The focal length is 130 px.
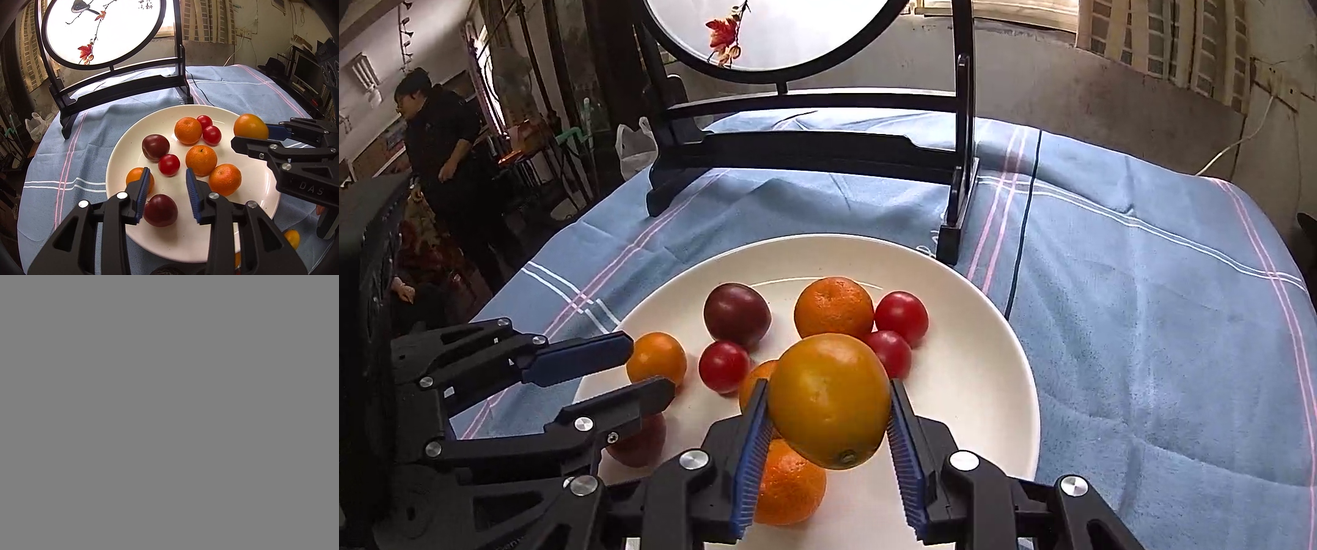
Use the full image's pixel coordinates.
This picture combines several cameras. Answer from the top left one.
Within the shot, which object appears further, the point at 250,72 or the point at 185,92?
the point at 250,72

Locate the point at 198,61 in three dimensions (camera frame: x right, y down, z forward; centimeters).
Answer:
(24.9, -62.7, 90.1)

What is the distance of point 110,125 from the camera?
278mm

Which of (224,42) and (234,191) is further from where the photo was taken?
(224,42)

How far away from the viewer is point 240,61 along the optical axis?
2.851ft

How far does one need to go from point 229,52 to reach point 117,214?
120.9cm

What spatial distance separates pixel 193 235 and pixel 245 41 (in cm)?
132.0

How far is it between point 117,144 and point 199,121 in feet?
0.46

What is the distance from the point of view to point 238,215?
6.0 centimetres

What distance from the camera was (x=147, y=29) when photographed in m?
0.22

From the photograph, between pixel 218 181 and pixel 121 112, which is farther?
pixel 121 112

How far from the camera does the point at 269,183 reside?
5.35 inches

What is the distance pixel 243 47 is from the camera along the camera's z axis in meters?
0.78

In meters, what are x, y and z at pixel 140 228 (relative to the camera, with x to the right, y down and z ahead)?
(-0.032, 0.102, 0.122)

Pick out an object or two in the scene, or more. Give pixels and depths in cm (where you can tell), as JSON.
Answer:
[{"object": "small orange", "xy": [292, 238]}, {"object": "black cable", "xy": [200, 89]}, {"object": "white plate", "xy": [257, 185], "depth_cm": 15.0}, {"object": "black-framed round bird screen", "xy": [118, 84], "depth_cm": 29.6}]

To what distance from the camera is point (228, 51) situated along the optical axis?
0.82 metres

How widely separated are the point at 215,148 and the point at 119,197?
6.94 inches

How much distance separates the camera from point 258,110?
0.930 feet
